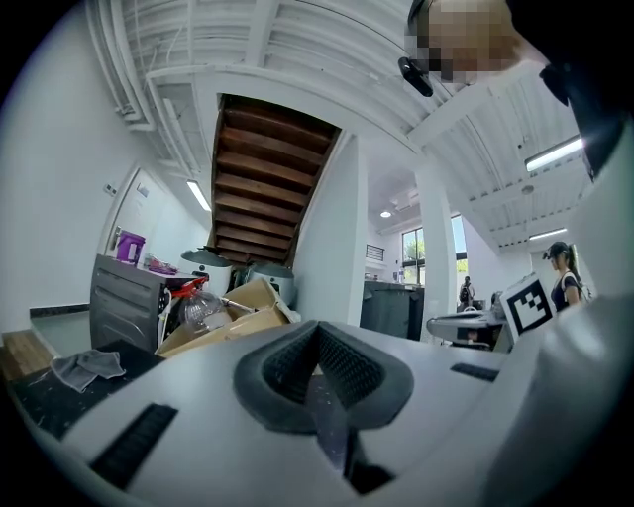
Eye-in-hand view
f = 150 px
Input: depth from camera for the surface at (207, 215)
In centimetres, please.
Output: 327.3 centimetres.
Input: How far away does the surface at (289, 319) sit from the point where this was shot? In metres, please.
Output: 0.477 metres.
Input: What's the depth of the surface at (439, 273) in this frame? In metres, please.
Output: 1.069 metres.
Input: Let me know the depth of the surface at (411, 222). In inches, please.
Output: 199.5 inches.
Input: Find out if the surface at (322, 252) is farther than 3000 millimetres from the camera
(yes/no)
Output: No.
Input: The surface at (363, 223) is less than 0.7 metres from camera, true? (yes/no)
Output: No.
